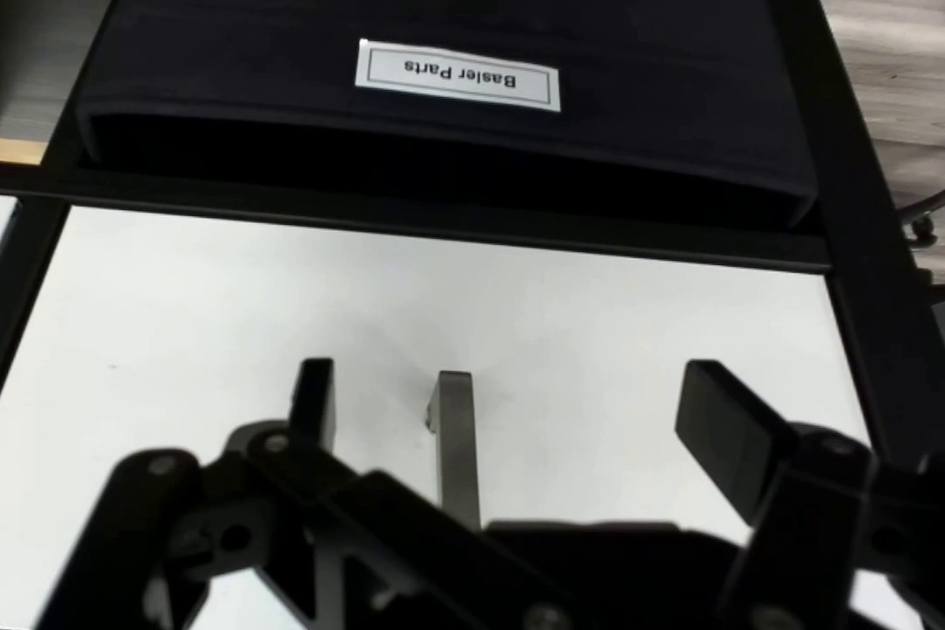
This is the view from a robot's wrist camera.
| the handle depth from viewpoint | 0.21 m. |
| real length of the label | 0.09 m. |
